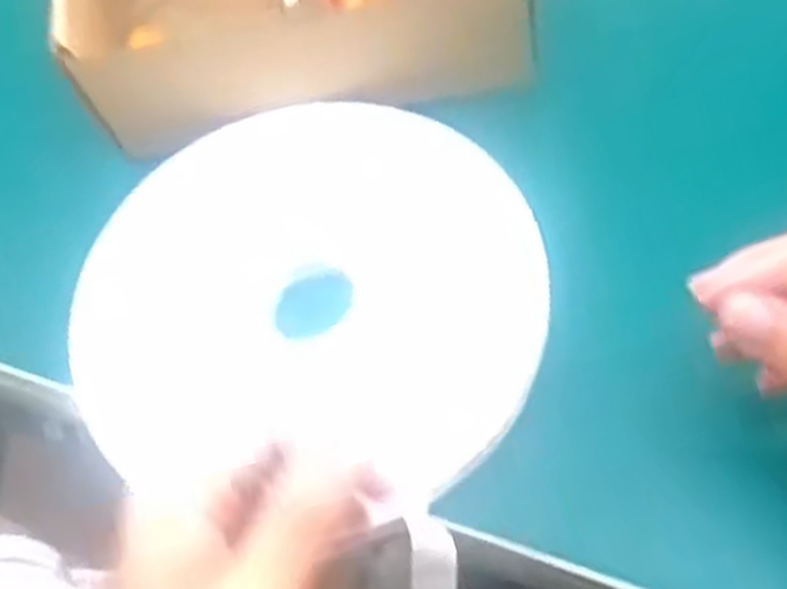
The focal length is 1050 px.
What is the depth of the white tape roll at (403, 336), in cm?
41.8
